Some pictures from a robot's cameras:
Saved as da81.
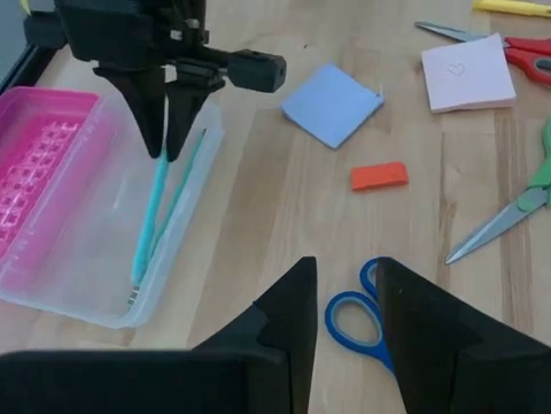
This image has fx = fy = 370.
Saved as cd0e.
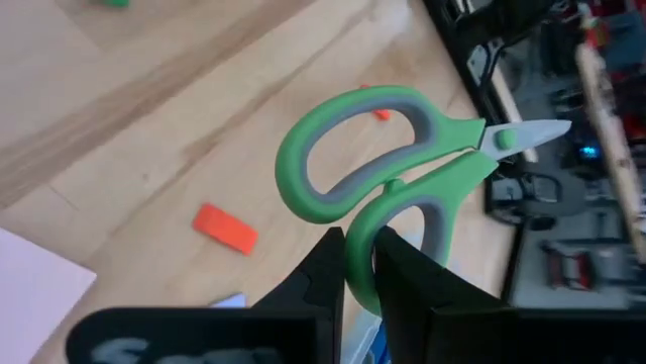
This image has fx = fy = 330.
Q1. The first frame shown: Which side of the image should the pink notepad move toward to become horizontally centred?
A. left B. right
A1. A.

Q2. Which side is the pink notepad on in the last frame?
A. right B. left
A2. B.

